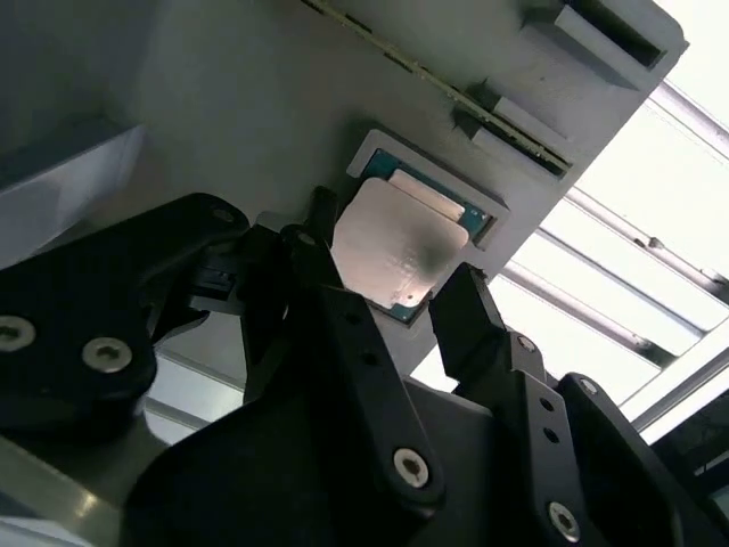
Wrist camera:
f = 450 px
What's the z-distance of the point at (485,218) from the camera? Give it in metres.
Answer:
0.158 m
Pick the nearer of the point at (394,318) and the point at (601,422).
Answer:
the point at (601,422)
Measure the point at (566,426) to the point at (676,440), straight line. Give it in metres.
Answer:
1.692 m
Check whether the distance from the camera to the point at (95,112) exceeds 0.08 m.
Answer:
yes
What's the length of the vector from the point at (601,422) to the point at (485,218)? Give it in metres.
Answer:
0.079 m
